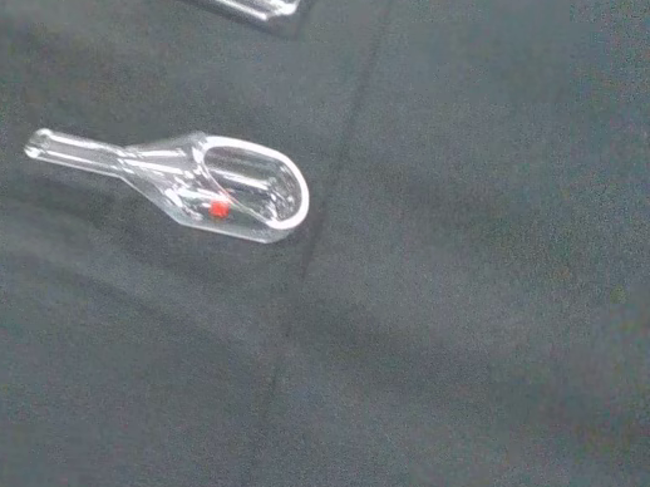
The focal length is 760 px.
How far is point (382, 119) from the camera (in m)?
0.345
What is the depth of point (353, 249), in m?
0.309
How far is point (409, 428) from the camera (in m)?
0.278
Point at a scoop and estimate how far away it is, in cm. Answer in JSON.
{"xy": [236, 187], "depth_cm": 29.1}
